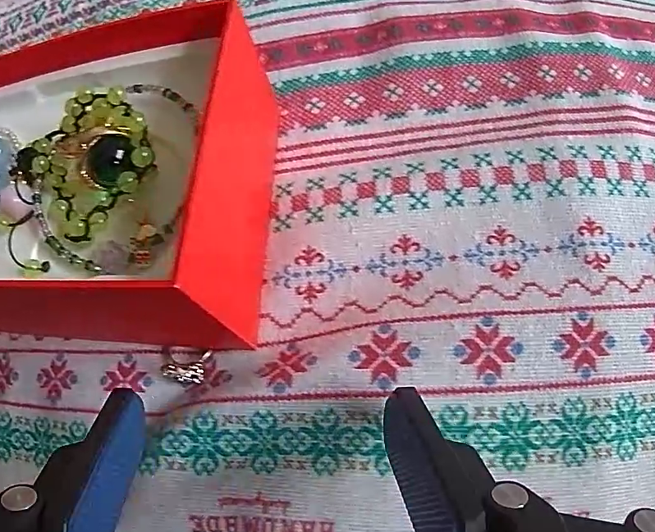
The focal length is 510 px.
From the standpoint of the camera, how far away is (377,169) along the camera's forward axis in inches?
6.56

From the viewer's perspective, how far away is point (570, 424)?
123 mm

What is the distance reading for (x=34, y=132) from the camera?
15.7 centimetres

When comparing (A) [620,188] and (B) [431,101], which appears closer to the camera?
(A) [620,188]

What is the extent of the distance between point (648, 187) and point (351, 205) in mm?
103

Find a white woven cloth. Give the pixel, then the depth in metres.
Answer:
(529, 175), 0.152 metres

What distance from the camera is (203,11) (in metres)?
0.14

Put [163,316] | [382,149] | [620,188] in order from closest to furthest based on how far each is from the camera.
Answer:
[163,316]
[620,188]
[382,149]

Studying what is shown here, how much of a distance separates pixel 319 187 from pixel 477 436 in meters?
0.09

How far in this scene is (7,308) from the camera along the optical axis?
129 mm

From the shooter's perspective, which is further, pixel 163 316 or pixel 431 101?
pixel 431 101

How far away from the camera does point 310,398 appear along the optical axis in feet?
0.44

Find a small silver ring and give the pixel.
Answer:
[189,364]

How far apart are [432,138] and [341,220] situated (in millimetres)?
45

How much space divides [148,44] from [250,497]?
145 mm

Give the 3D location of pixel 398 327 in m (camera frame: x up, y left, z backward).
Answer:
(-0.017, -0.020, -0.141)

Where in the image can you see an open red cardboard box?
(218, 207)

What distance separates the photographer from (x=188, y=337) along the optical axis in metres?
0.14

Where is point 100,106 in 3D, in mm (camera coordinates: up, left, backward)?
(47, 65, -131)

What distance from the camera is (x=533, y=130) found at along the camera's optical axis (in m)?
0.16
